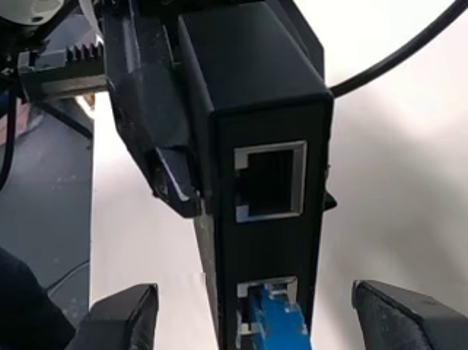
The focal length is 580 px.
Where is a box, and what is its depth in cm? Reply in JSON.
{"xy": [255, 168], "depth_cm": 10.0}
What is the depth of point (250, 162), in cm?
9.9
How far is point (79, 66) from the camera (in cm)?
15.8
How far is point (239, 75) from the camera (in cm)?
10.1
